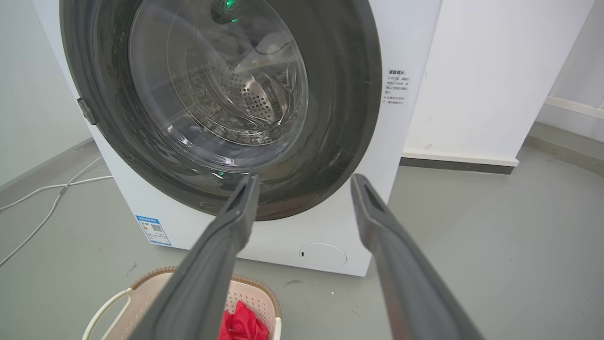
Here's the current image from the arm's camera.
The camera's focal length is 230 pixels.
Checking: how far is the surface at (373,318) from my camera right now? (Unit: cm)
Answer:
54.6 centimeters
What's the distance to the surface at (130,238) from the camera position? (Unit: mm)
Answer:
754 millimeters
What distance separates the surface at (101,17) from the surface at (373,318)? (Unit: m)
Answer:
0.779 meters
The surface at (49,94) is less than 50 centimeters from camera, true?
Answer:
no
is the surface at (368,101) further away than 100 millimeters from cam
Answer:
yes
